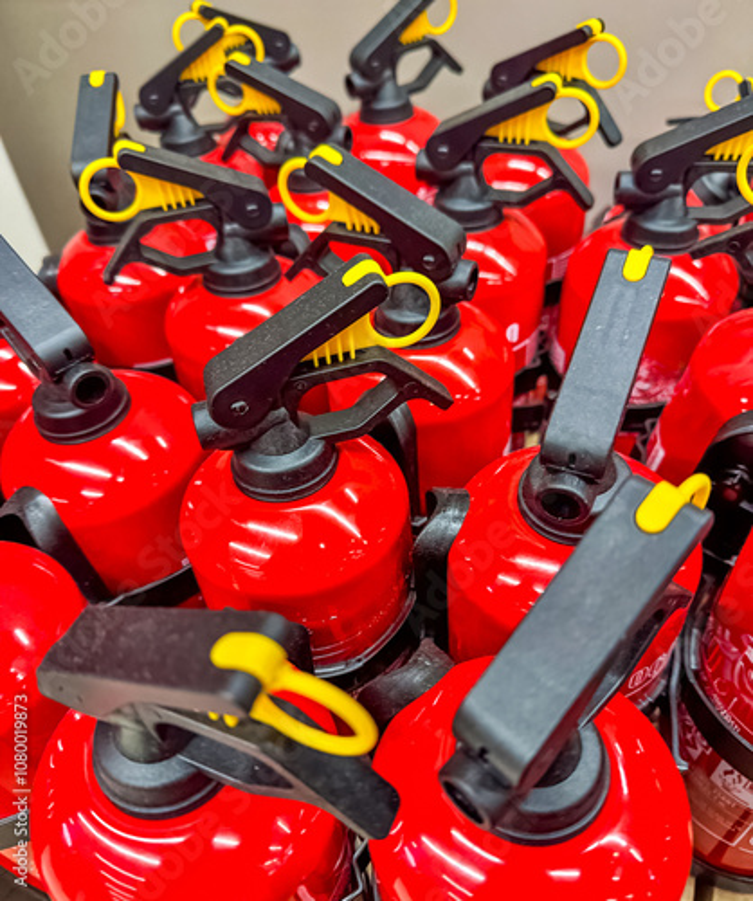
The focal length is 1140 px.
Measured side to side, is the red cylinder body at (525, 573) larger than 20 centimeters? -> nope
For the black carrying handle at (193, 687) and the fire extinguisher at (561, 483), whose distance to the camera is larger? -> the fire extinguisher
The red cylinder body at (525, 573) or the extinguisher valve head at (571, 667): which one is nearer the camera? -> the extinguisher valve head
